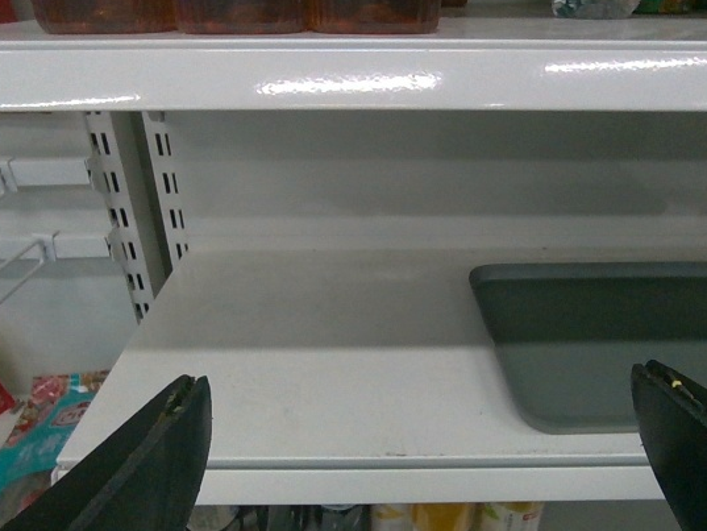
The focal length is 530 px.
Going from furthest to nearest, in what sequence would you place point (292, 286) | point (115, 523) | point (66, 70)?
point (292, 286) > point (66, 70) > point (115, 523)

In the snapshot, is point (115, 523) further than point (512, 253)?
No

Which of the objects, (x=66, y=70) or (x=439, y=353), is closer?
(x=66, y=70)

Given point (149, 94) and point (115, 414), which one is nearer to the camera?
point (149, 94)

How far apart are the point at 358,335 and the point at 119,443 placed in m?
0.460

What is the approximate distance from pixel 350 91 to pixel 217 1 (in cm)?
7.9

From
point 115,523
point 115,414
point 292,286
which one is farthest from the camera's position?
point 292,286

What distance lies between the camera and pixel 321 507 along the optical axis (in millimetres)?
596

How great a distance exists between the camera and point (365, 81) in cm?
25.3

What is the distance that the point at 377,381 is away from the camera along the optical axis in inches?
18.62

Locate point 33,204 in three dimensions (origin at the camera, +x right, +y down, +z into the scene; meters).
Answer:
(-0.385, -0.073, 0.650)

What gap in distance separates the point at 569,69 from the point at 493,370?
300 millimetres

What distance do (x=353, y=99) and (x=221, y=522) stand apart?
0.480 metres

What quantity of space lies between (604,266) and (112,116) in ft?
1.975

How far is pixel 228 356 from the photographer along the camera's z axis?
51.1 centimetres

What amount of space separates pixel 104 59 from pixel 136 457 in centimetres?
22.9

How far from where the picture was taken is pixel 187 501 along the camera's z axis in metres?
0.096

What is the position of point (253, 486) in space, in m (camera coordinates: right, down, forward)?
(-0.075, 0.166, 0.397)

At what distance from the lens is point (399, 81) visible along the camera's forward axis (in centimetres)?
25.3

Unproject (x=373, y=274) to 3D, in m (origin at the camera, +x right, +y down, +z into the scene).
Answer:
(0.024, 0.011, 0.636)

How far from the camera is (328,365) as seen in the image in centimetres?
49.4

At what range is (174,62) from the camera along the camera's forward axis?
0.824 ft

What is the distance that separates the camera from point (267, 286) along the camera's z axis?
24.35 inches
